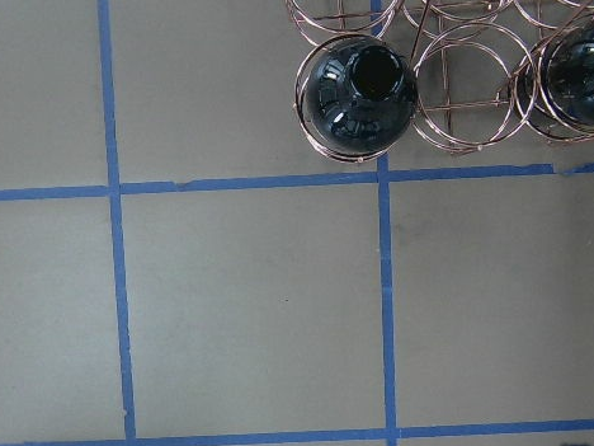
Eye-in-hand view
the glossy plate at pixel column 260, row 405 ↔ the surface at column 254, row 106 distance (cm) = No glossy plate visible
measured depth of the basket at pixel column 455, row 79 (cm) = 51.9
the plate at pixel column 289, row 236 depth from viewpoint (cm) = Not in frame
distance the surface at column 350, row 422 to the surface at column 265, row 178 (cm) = 24.0
